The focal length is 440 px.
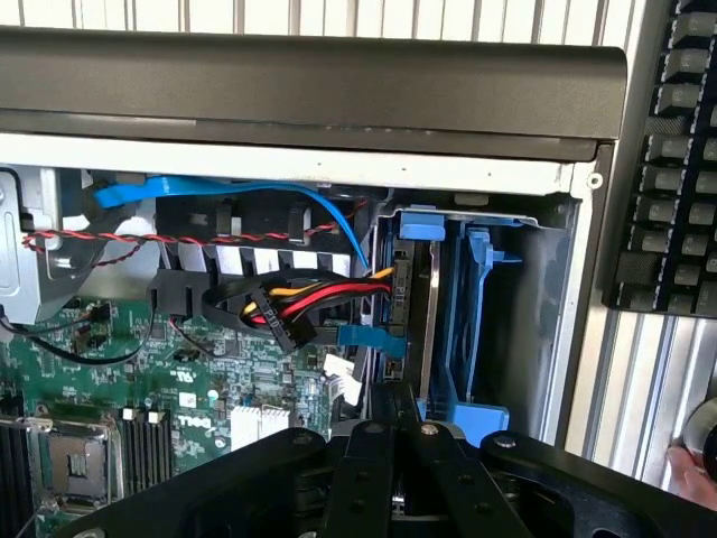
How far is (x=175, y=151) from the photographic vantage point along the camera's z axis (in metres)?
0.153

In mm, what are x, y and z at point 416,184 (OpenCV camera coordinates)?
(19, -30, 147)

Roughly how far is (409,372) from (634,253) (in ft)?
0.661

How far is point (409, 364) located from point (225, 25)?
0.275 meters

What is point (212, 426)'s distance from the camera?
0.346 metres

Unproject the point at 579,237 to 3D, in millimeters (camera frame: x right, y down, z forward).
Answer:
(75, -12, 148)

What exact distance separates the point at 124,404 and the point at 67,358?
0.057m

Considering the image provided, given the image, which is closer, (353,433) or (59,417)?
(353,433)

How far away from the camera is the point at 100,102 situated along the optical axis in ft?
0.496

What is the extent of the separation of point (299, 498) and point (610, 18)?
1.113 ft

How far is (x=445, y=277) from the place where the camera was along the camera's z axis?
208 mm

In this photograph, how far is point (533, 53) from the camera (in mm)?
140

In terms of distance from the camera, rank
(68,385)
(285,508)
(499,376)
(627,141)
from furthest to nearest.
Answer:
(68,385), (627,141), (499,376), (285,508)

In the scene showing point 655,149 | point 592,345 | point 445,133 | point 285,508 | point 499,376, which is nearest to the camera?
point 285,508

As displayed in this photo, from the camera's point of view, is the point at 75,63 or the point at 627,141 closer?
the point at 75,63

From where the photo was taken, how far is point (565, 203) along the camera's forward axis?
15.5cm

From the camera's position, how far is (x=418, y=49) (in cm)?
14.2

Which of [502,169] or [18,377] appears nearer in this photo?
[502,169]

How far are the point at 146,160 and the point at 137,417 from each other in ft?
0.816

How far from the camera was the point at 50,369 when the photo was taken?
350 millimetres

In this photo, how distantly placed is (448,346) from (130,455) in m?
0.294

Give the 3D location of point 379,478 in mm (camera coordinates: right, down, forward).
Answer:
(4, 39, 83)

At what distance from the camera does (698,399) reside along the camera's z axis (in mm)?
328
